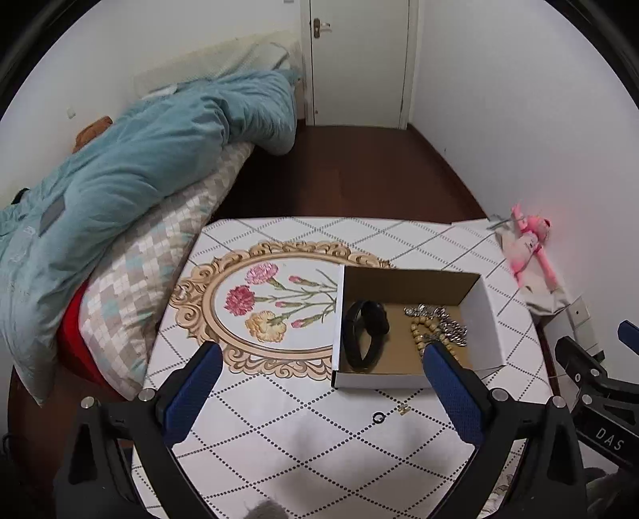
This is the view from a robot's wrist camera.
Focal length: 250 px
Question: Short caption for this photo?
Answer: Robot grippers over a bedroom table

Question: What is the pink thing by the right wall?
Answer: It looks like a pink plush toy.

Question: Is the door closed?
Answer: Yes, the door is closed.

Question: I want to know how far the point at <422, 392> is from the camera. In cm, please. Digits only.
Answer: 23.7

